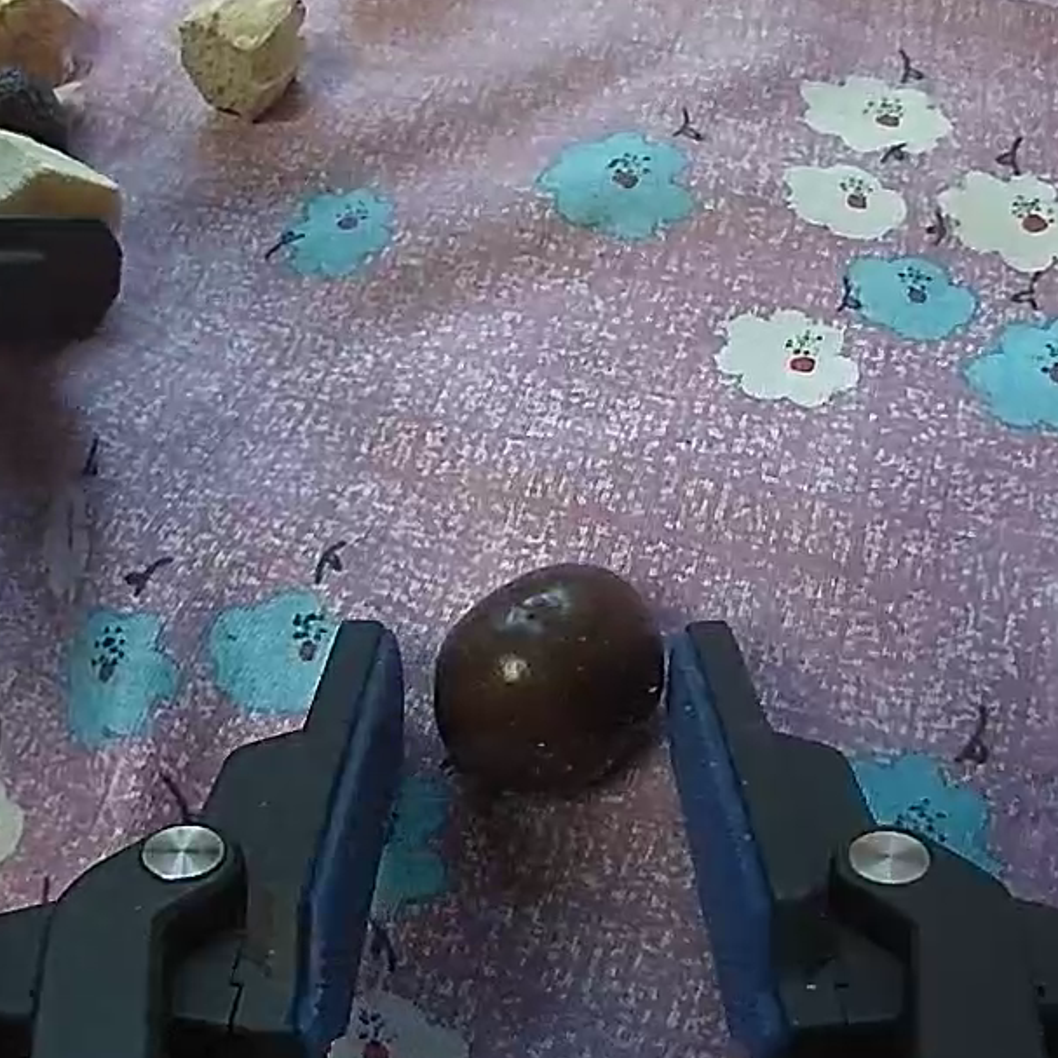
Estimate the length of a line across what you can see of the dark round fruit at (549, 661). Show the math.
Actual size ~ 2.6 cm
Edge pixels: (549, 567), (549, 793)
Size in the image = 793 - 567 = 226 px
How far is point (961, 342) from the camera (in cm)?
15.0
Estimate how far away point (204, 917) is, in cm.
7.2
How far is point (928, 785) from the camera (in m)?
0.113
